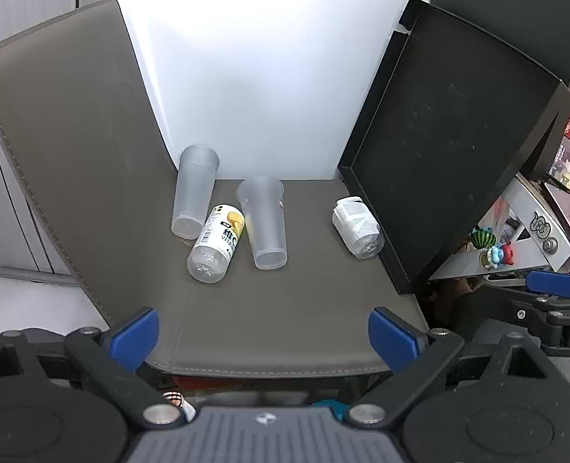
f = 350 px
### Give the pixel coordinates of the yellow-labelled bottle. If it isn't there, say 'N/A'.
(217, 243)

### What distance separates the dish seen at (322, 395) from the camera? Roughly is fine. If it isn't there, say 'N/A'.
N/A

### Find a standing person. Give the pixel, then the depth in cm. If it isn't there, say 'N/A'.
N/A

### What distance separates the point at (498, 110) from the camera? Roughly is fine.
roughly 40 centimeters

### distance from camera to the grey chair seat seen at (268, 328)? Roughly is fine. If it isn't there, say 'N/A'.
roughly 49 centimeters

